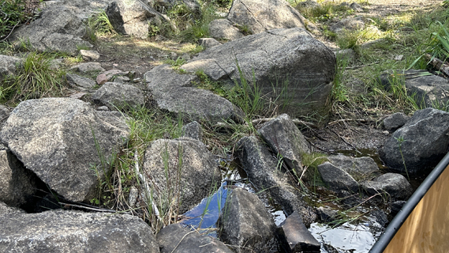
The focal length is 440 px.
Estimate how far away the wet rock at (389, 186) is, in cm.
299.6
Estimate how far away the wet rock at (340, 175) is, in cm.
307.0
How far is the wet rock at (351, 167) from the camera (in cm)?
329.1
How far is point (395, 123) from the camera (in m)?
3.94
